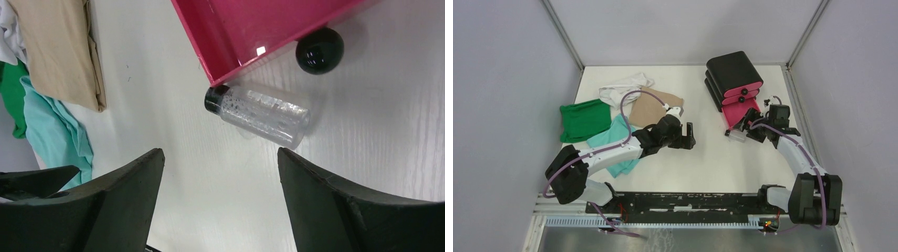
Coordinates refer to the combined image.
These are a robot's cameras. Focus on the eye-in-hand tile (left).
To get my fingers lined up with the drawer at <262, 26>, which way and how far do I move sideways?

right 0.037 m

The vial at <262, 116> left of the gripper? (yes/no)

no

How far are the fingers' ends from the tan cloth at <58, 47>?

about 0.377 m

